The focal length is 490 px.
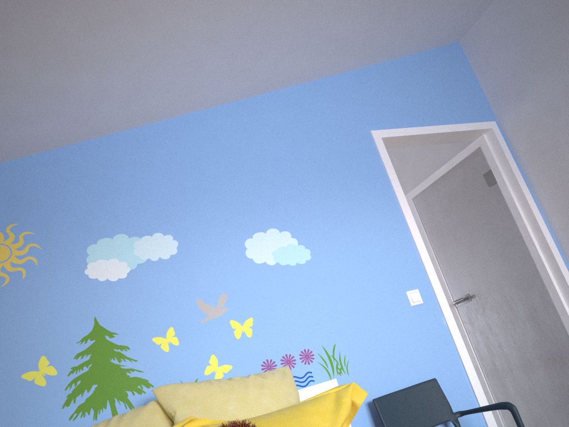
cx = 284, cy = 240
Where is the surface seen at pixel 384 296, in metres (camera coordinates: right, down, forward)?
(0.53, 0.29, 2.58)

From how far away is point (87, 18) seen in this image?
5.67ft

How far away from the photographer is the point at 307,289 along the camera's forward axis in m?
2.45

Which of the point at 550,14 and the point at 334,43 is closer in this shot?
the point at 334,43

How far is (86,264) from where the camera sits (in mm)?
2151

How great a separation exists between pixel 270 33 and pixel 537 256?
7.13ft

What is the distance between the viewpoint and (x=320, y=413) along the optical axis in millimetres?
1571

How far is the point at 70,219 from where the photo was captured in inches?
86.7

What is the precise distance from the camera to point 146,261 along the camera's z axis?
2243 mm

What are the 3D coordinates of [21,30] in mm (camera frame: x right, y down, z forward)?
(-872, -698, 1634)

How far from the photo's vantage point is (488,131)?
340 cm

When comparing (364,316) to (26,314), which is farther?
(364,316)

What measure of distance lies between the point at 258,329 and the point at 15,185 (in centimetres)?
126

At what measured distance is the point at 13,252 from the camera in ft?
6.80

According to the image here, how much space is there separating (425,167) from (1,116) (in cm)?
321

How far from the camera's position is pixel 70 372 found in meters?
1.97

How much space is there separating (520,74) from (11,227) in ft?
10.2

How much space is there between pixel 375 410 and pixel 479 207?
187cm

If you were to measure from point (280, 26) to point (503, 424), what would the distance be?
312 centimetres

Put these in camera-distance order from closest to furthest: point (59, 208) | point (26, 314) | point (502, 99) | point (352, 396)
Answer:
point (352, 396) → point (26, 314) → point (59, 208) → point (502, 99)

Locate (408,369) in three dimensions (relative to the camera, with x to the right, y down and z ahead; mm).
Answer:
(619, 645, 2464)

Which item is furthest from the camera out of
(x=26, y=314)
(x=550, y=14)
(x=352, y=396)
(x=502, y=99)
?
(x=502, y=99)
